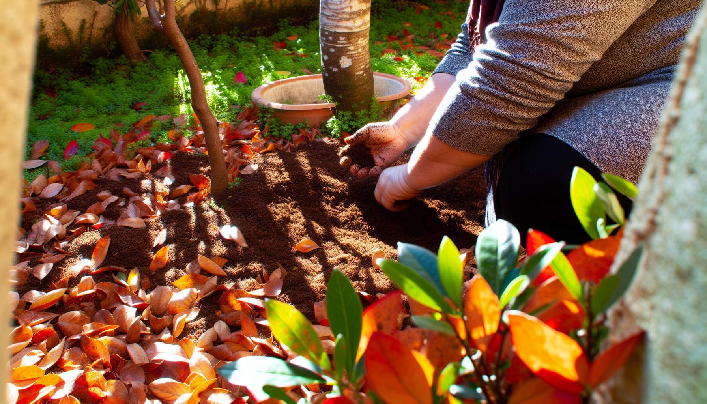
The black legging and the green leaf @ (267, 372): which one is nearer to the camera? the green leaf
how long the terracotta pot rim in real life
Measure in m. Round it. 0.4 m
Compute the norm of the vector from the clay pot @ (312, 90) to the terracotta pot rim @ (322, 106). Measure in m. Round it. 0.3 m
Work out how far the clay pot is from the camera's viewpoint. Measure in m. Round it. 2.0 m
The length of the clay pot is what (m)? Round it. 0.4 m
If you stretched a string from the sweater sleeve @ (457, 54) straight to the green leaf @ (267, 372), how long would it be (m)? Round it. 1.0 m
